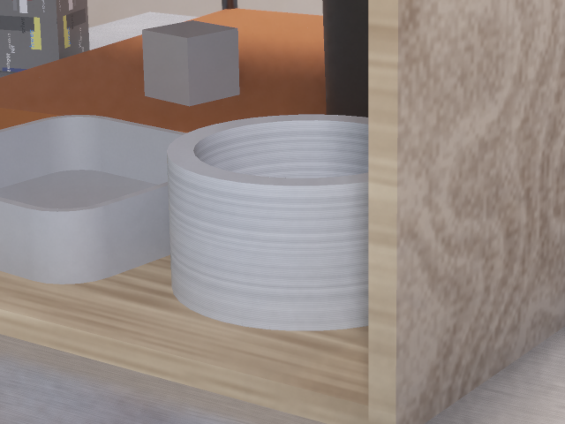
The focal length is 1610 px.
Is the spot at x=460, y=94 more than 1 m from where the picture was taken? no
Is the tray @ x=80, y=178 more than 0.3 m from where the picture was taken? yes
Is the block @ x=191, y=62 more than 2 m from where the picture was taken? no
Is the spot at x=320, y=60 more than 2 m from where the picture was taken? no
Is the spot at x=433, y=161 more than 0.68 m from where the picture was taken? no
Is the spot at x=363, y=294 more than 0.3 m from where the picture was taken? yes
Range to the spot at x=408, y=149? 0.434 m
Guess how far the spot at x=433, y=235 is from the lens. 0.453 m
